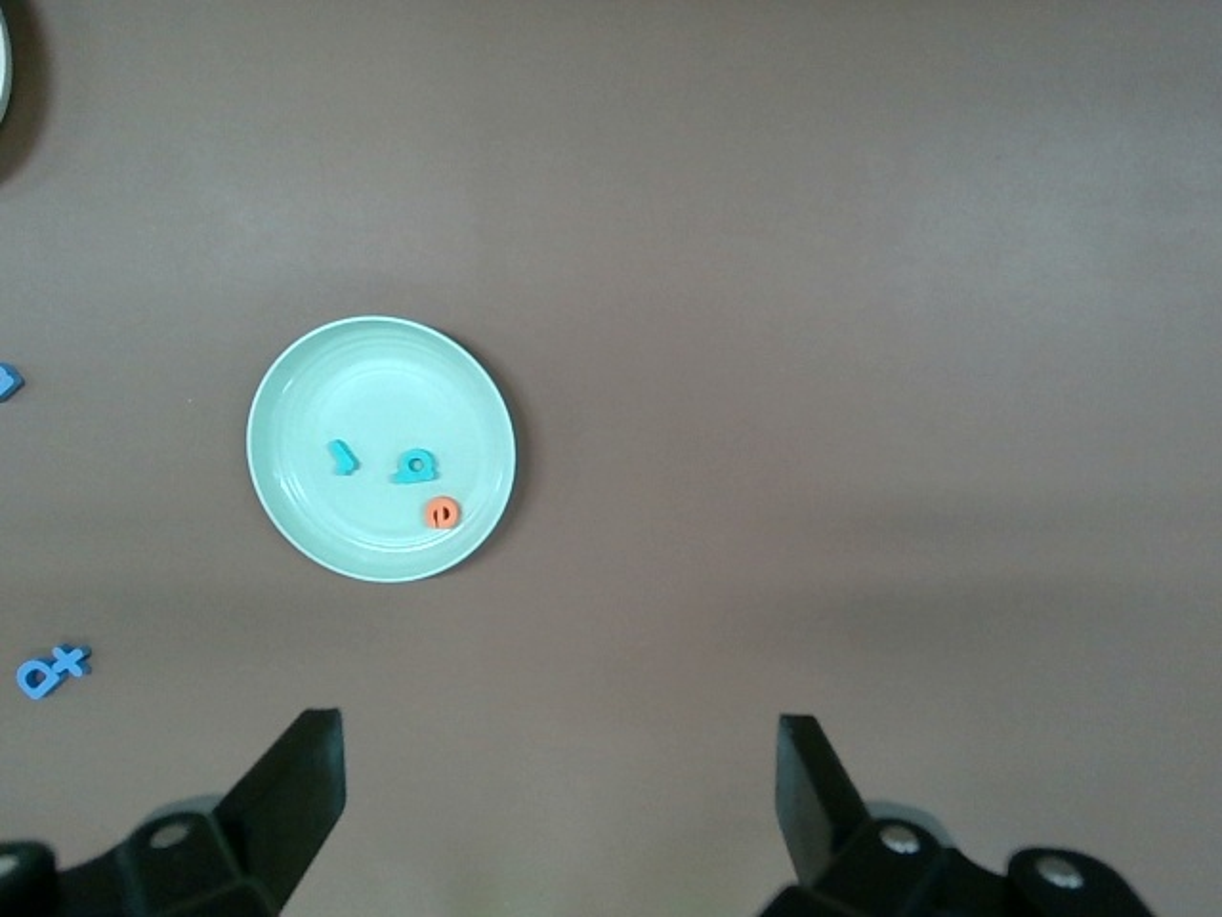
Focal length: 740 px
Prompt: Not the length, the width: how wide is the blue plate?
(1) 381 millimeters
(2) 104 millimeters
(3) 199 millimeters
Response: 3

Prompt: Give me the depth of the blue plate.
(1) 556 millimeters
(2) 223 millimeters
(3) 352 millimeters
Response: 1

